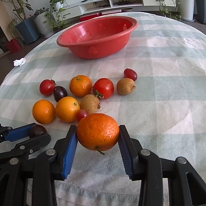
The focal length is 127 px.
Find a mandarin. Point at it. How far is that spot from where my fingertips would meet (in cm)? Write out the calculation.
Where the fingertips would meet: pixel (98, 131), depth ~ 12.9 cm
Mandarin: pixel (98, 131), depth ~ 9.9 cm
Forward = object depth - fingertip depth = 9.9 - 12.9 = -3.0 cm
Right of the fingertips ~ 0.0 cm
Down from the fingertips ~ -0.8 cm
Distance = sqrt(forward**2 + right**2 + down**2) = sqrt((-3.0)**2 + 0.0**2 + (-0.8)**2) = 3.1 cm
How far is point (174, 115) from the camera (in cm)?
14.7
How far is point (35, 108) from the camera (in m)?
0.18
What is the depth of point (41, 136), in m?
0.16
